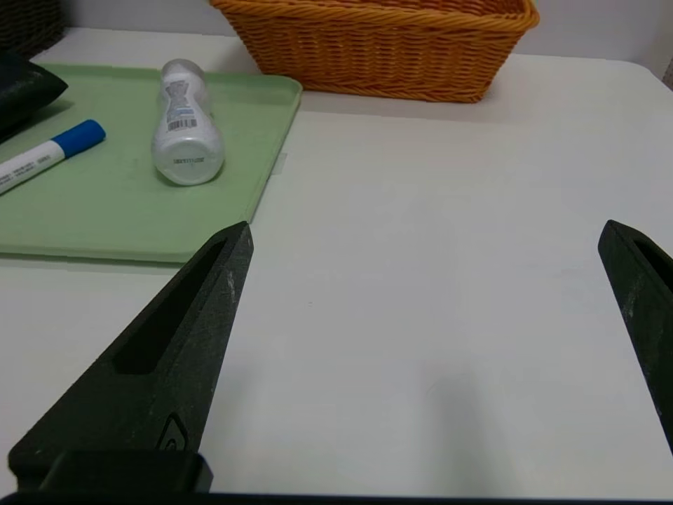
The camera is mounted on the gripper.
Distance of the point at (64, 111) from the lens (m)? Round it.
about 0.42 m

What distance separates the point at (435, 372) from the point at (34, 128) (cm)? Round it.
about 38 cm

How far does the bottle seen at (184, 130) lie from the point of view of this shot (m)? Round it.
about 0.32 m

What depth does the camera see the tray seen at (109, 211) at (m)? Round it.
about 0.31 m

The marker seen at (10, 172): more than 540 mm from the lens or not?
no

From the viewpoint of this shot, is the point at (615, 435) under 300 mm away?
yes

